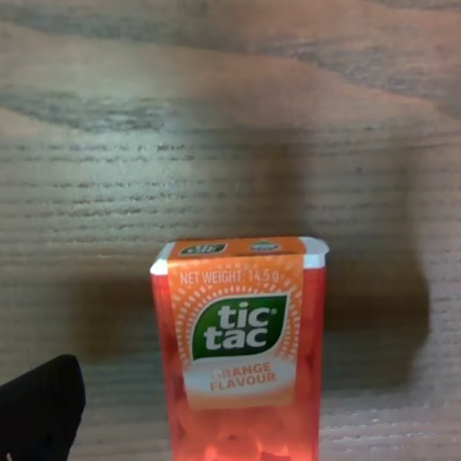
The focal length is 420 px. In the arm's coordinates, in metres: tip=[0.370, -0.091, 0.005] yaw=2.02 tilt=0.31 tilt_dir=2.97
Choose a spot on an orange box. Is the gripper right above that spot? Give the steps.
Orange box: at (236, 287)
Going straight down, the gripper lands at: (269, 385)
Gap right in the picture ~ -0.007 m
Gap up in the picture ~ 0.024 m
Picture right, in the arm's axes = (cos(yaw), sin(yaw)) = (cos(2.02), sin(2.02)) = (-0.434, 0.901)
Picture up, in the arm's axes = (-sin(yaw), cos(yaw)) = (-0.901, -0.434)
Move = gap right * picture right + gap up * picture up = -0.007 * (-0.434, 0.901) + 0.024 * (-0.901, -0.434) = (-0.019, -0.017) m
New position = tip + move = (0.370, -0.091) + (-0.019, -0.017) = (0.351, -0.108) m
Distance to move = sqrt((-0.019)**2 + (-0.017)**2) = 0.025 m
Lined up (within 0.02 m)? 0.025 >= 0.02, so no
